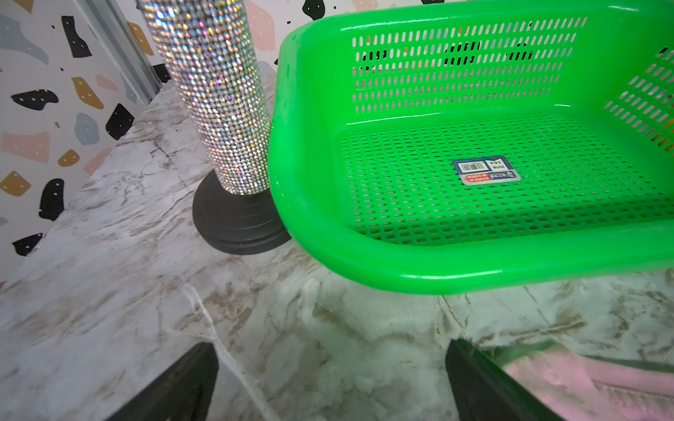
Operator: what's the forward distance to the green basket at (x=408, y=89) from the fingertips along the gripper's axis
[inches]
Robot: 9.2in along the approach axis.
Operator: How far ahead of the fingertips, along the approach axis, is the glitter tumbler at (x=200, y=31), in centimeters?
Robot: Roughly 4.3cm ahead of the tips.
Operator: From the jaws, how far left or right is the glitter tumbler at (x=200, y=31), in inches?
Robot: Estimate: 1.9in left.
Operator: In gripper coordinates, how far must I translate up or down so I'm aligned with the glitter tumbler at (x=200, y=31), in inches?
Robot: Move the gripper 4.2in up.
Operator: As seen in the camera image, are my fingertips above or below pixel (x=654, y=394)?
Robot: The fingertips appear above pixel (x=654, y=394) in the camera image.
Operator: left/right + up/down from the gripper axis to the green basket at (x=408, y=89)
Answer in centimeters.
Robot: Move the gripper 8.4cm right and 8.8cm up.
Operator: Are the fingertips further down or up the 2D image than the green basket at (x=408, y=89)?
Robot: The fingertips are further down in the 2D image.
